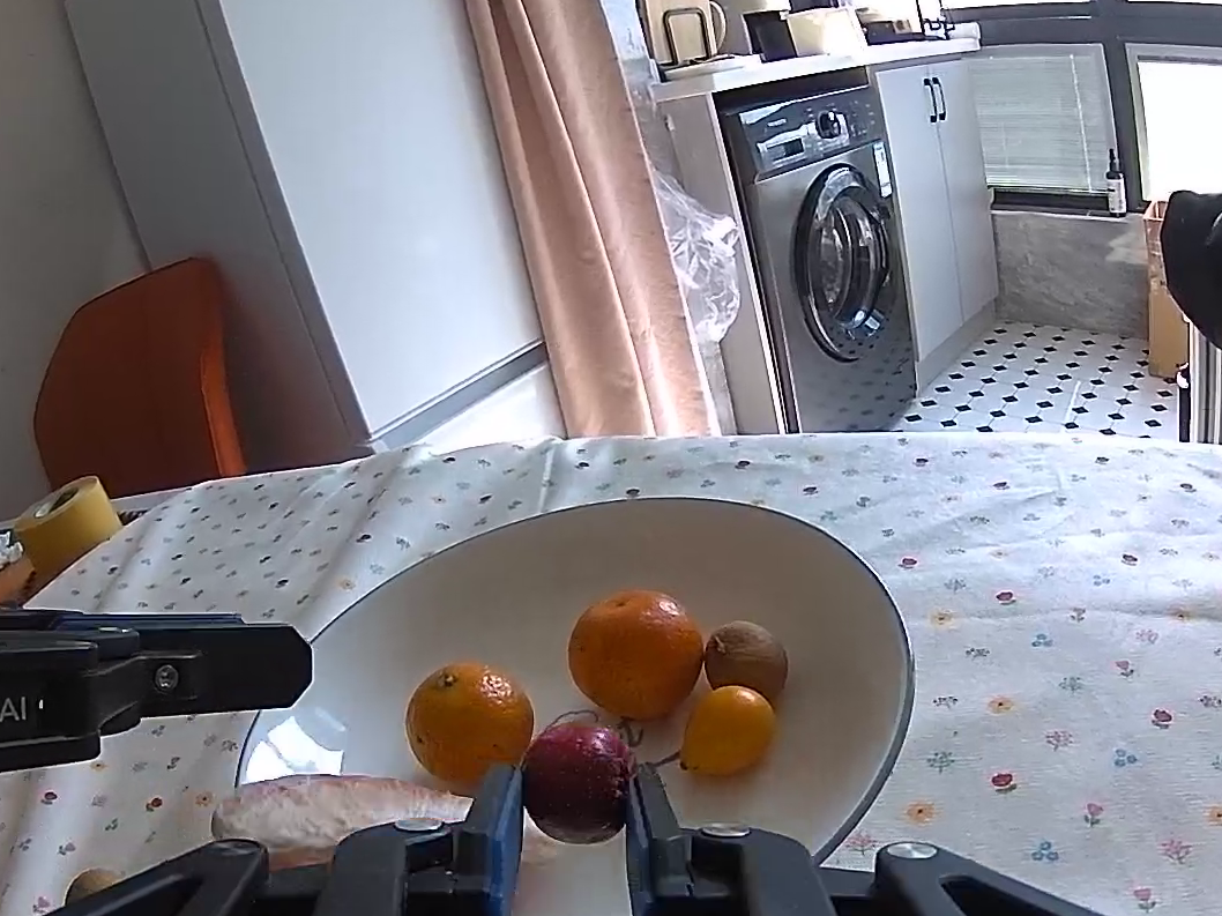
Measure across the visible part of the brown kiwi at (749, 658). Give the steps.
Physical size ~ 2.7 cm
Edges: (704, 648), (788, 668)
Apparent size = sqrt((788 - 704)**2 + (668 - 648)**2) = 86 px
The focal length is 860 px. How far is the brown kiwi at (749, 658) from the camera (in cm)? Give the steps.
Distance = focal length * physical size / apparent size = 860 * 2.7 / 86 = 27.0 cm
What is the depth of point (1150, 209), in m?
1.760
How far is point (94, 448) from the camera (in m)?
1.191
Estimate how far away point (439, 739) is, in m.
0.259
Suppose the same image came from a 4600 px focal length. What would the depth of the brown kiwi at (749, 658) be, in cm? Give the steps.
Distance = focal length * physical size / apparent size = 4600 * 2.7 / 86 = 144.4 cm
